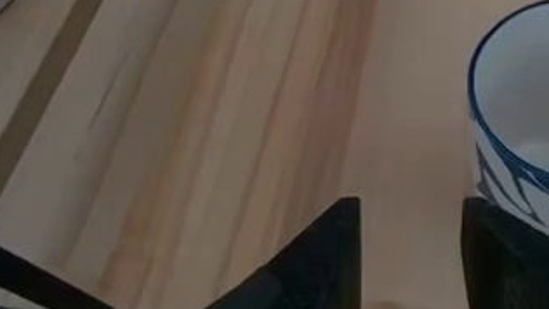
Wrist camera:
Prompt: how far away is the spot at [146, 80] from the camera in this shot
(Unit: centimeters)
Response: About 37.9cm

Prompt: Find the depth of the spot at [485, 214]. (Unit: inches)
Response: About 3.6in

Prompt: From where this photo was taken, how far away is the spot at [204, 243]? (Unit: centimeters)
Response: About 31.3cm

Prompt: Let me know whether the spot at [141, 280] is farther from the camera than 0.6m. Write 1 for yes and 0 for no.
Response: 0

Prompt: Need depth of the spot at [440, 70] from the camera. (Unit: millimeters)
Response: About 330mm

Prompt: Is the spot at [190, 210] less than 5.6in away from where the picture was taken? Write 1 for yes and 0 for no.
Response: 0

